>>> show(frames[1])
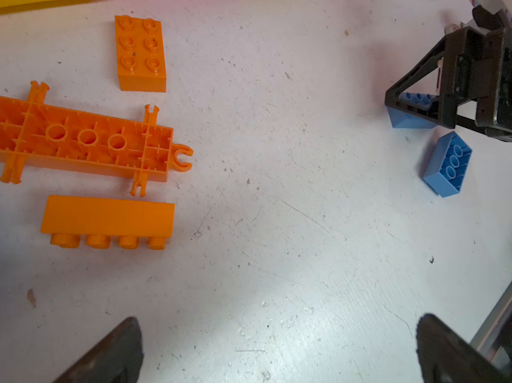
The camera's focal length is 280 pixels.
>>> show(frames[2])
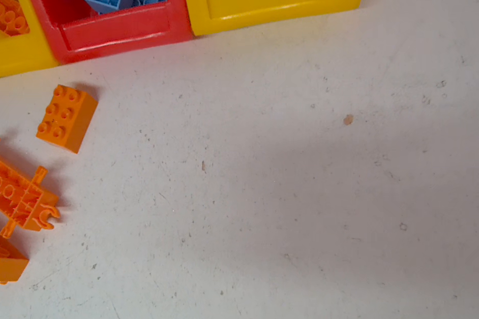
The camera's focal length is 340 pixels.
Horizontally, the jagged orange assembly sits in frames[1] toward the left.
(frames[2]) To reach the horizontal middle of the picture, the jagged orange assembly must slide right.
